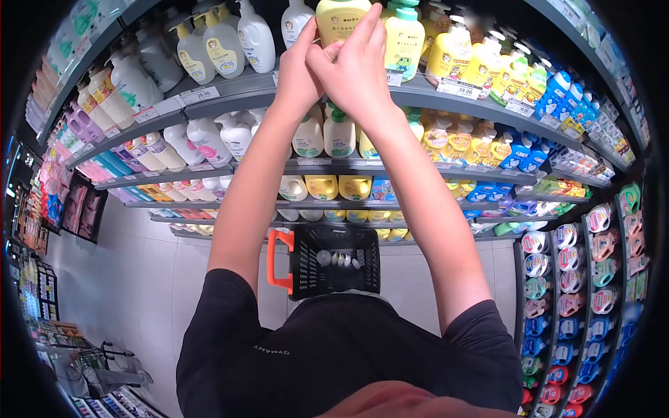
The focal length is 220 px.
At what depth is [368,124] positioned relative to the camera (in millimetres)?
226

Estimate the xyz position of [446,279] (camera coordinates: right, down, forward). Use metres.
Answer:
(0.160, 0.101, 0.257)

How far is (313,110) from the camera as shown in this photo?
19.99 inches

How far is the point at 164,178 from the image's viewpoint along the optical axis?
73.0 centimetres

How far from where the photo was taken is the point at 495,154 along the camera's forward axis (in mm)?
537

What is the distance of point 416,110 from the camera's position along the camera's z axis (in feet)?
1.533

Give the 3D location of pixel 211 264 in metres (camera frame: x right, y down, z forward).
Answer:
(-0.187, 0.089, 0.289)

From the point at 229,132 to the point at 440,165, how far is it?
2.066 ft

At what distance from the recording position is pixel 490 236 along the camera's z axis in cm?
156.7

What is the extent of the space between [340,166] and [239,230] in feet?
1.384

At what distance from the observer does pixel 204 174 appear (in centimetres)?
70.3

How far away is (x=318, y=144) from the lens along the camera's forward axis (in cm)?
59.4

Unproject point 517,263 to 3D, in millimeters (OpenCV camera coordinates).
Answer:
(1906, 580, 1528)

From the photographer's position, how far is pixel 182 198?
0.944m

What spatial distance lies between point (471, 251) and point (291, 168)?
53.9 centimetres

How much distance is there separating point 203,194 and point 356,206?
75.9cm

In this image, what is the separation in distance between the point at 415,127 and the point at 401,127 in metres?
0.312
